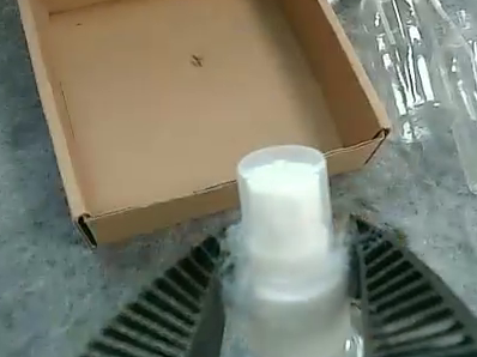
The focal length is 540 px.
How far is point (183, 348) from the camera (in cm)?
9.3
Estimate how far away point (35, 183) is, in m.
0.269
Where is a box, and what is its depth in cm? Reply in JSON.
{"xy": [187, 76], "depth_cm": 30.8}
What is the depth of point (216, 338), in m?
0.113
